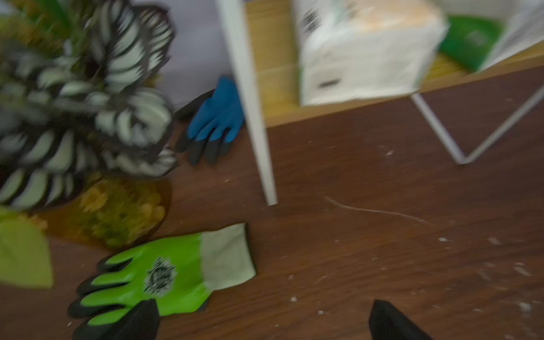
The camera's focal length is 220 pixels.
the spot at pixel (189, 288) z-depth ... 25.6 cm
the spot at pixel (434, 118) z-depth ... 38.2 cm
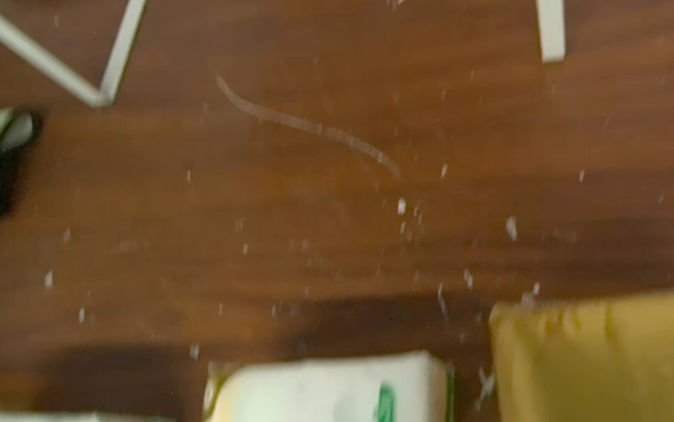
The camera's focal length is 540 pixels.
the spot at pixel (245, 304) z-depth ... 29.4 cm
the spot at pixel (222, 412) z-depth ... 21.3 cm
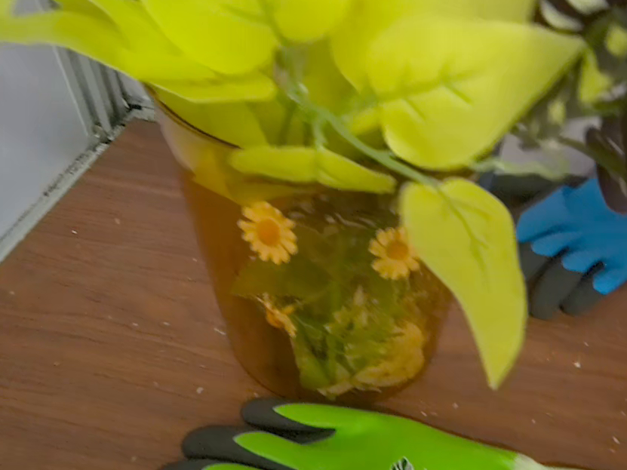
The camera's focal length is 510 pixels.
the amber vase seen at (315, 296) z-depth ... 23.2 cm
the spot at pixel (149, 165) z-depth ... 46.1 cm
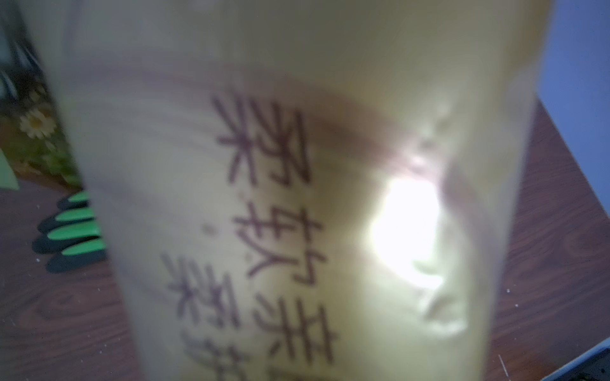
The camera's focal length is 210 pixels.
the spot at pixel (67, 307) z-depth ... 26.5 cm
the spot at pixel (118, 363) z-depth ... 26.1 cm
